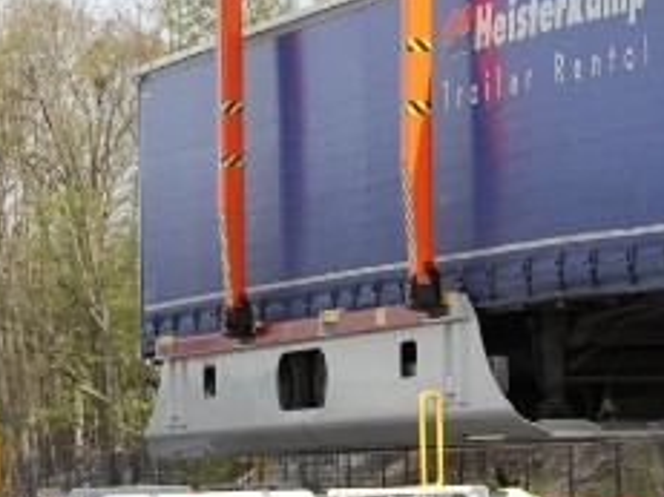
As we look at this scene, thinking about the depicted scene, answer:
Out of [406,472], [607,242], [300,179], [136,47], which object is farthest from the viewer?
[136,47]

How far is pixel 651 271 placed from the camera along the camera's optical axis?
44.8 feet

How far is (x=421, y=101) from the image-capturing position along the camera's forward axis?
1507 centimetres

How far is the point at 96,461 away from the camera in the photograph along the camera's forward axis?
134 feet

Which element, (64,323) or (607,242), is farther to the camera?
(64,323)

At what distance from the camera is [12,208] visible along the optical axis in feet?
176

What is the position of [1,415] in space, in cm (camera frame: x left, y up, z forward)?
(701, -355, 5402)

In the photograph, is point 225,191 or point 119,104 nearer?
point 225,191

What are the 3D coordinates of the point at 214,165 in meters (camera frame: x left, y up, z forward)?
(0.83, 0.59, 18.09)

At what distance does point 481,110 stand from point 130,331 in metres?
36.0

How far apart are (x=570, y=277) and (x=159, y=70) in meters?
5.68

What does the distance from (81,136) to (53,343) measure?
16.3 feet

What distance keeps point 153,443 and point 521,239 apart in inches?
182

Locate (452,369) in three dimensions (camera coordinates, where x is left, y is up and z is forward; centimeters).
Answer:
(-70, -70, 1493)

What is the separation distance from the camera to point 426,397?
13.9 meters

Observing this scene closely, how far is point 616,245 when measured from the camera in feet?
45.7

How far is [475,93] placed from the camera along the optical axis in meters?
15.0

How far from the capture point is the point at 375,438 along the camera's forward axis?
15710mm

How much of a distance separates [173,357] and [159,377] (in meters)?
0.41

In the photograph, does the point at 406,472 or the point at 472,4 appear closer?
the point at 472,4

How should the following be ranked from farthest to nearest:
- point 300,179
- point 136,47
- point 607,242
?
point 136,47
point 300,179
point 607,242

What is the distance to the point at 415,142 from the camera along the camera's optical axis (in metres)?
15.0

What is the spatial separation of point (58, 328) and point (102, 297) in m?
3.02
